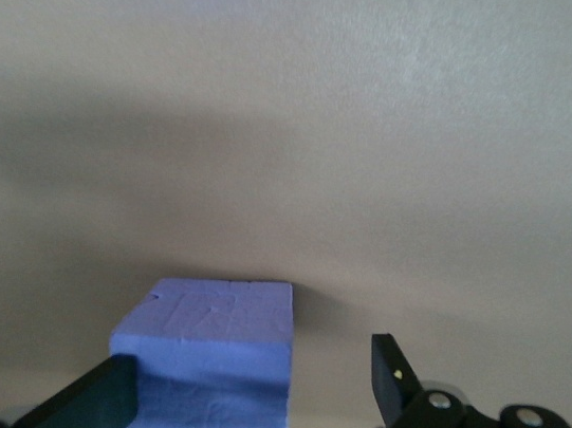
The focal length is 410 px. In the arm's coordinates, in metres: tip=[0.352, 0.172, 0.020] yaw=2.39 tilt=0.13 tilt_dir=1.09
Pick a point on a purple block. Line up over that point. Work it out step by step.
Purple block: pixel (210, 354)
Where the gripper would land: (252, 340)
Offset right in the image ≈ -0.013 m
Offset up in the image ≈ 0.012 m (measured parallel to the ground, though from here the point appears below the landing spot)
Image right, in the arm's axes = (cos(yaw), sin(yaw)) = (cos(2.39), sin(2.39)) = (-0.731, 0.683)
Image up, in the arm's axes = (-sin(yaw), cos(yaw)) = (-0.683, -0.731)
Move = offset right × image right + offset up × image up = -0.013 × (-0.731, 0.683) + 0.012 × (-0.683, -0.731) = (0.001, -0.018) m
Goal = tip + move = (0.352, 0.172) + (0.001, -0.018) = (0.353, 0.154) m
Length of the move = √(0.001² + (-0.018)²) = 0.018 m
Already lined up (within 0.02 m)? 0.018 < 0.02, so yes
